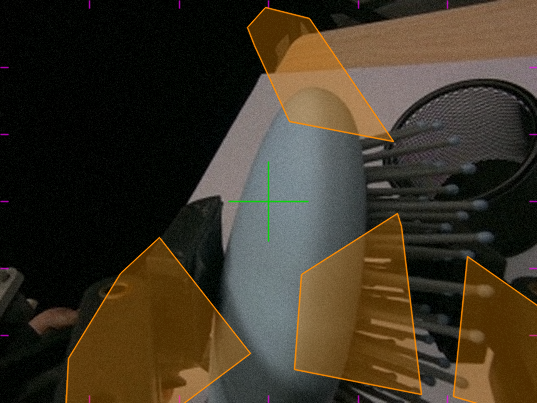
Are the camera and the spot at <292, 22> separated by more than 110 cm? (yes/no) Yes.
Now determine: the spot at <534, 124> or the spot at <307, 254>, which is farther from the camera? The spot at <534, 124>.
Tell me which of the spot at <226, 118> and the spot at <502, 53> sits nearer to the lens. The spot at <502, 53>.
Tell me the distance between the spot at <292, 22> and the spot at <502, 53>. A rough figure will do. 121 cm.
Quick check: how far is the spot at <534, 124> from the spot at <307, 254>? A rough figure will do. 19 cm.
